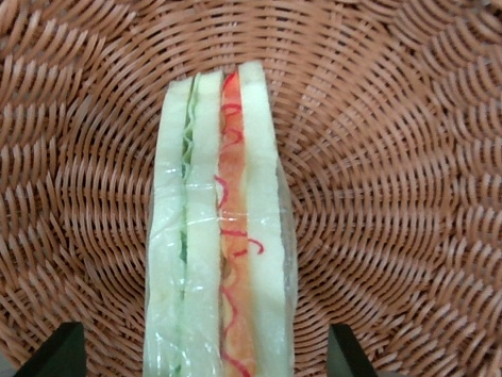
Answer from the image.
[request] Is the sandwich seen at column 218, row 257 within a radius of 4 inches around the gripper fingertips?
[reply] yep
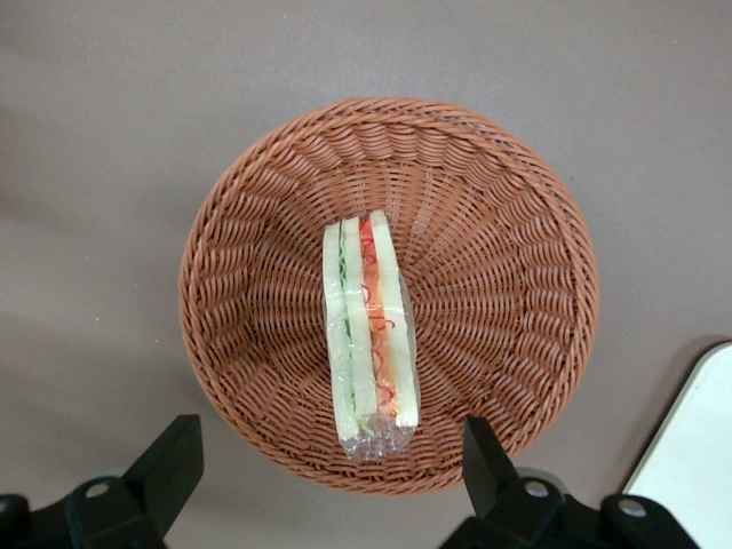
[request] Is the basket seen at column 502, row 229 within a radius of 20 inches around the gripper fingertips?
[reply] yep
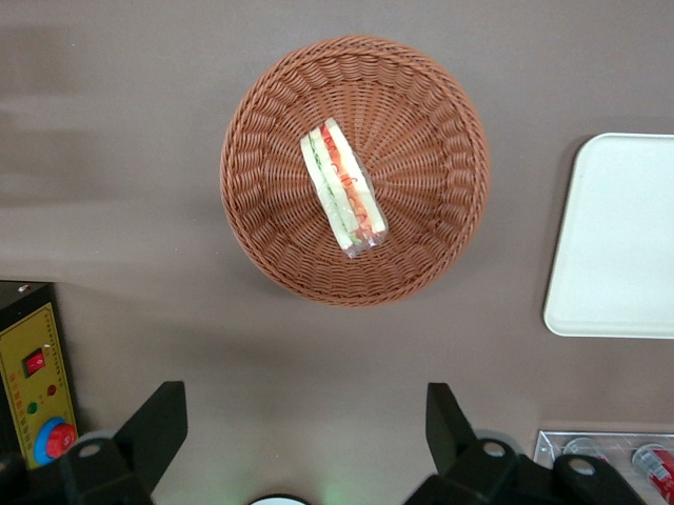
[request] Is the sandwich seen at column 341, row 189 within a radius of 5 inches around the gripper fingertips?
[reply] nope
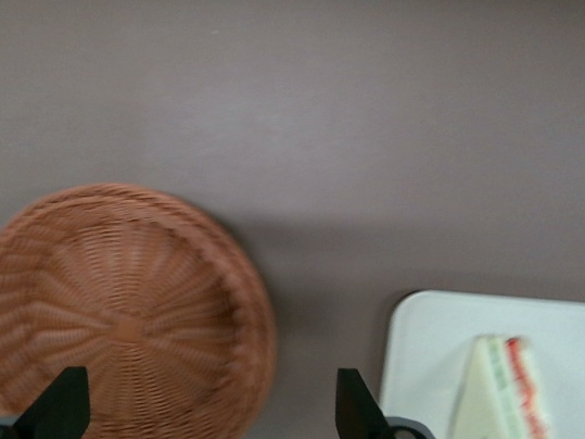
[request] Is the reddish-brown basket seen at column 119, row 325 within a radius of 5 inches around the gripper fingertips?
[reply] nope
